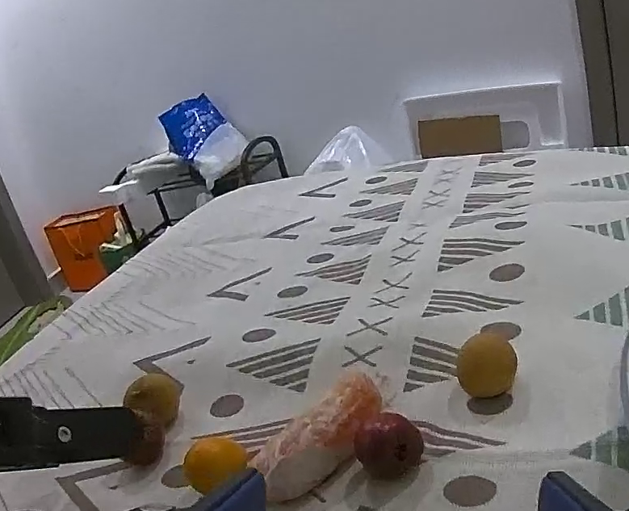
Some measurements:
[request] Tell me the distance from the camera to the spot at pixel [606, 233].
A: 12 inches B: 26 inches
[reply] A
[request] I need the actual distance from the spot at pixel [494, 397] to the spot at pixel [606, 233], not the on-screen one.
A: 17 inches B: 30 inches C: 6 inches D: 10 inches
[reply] C
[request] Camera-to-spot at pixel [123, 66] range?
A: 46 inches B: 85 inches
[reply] B
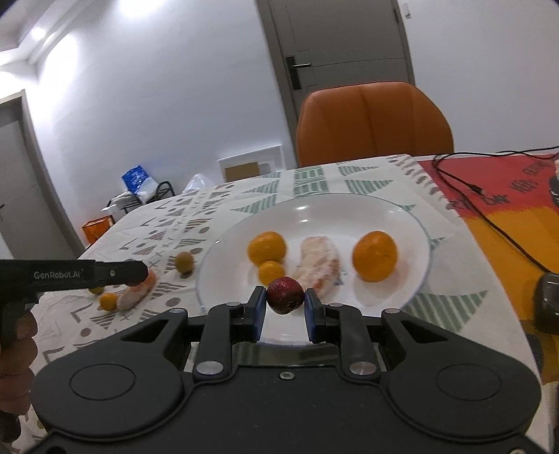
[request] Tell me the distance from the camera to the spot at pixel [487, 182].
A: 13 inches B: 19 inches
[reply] A
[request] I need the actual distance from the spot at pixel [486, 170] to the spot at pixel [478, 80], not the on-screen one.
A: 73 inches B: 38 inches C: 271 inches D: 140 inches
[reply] B
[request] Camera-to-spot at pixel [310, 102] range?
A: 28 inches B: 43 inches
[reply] A
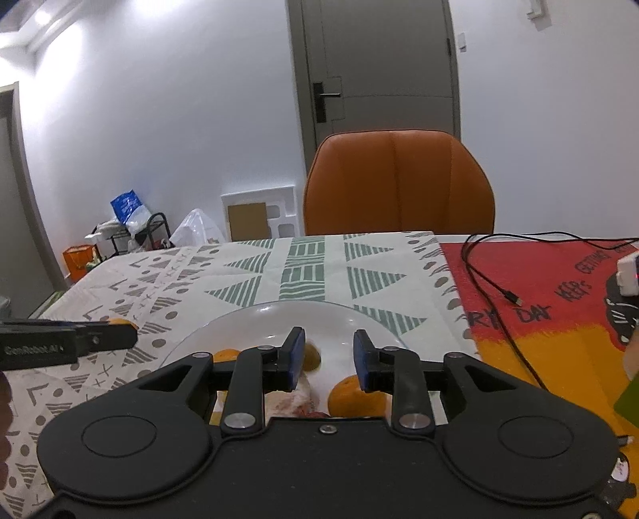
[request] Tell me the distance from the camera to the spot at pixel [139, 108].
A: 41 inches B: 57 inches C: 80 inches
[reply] B
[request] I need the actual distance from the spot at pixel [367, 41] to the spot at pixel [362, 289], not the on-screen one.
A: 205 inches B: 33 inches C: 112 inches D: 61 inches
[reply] D
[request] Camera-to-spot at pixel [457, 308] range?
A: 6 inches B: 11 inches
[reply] B
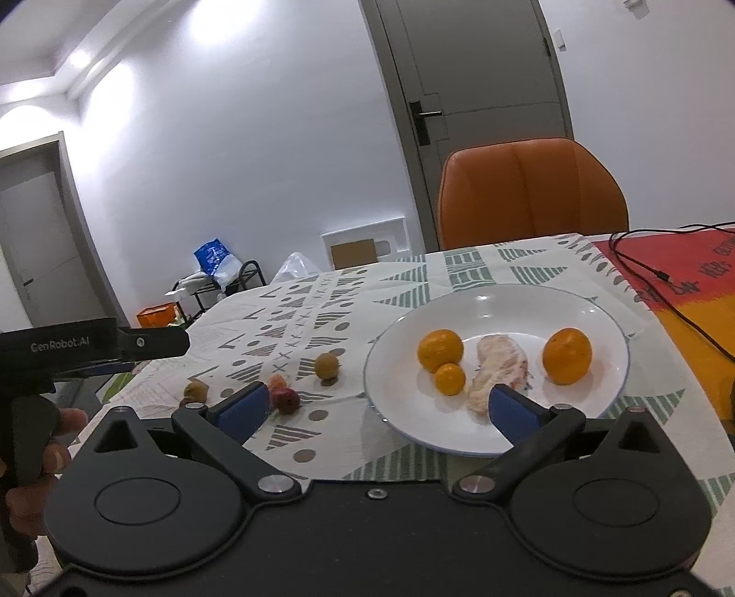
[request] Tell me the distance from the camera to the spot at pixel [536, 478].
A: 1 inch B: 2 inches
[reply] B
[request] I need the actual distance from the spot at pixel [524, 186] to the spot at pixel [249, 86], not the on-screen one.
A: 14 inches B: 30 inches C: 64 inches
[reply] C
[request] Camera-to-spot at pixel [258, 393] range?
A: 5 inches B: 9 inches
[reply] A
